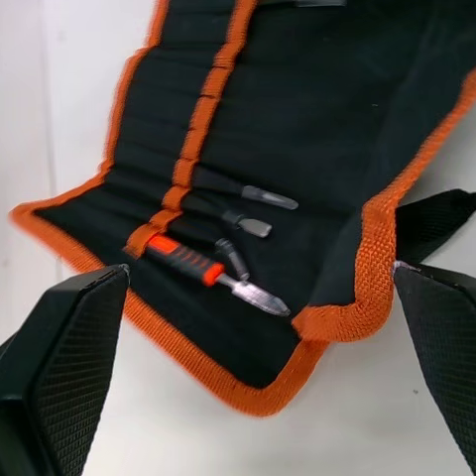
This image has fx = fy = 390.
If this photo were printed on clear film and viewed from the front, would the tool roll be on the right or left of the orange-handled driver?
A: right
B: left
A

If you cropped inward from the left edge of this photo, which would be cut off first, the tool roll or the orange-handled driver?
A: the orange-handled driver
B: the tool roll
A

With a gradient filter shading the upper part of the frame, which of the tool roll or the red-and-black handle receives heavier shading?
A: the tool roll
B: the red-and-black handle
A

